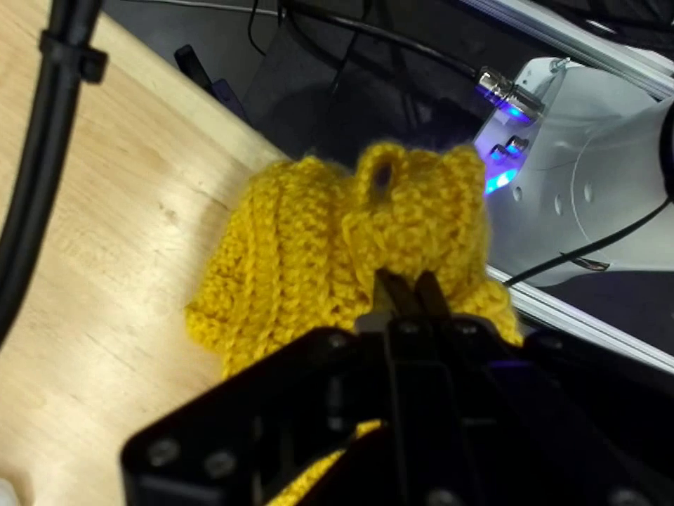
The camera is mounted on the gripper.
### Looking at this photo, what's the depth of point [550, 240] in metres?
About 0.411 m.

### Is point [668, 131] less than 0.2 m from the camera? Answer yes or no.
No.

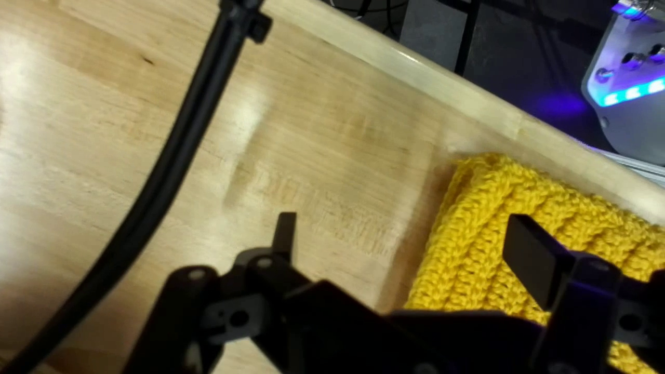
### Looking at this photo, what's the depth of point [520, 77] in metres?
About 0.423 m.

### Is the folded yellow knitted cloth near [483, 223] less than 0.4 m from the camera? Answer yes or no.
Yes.

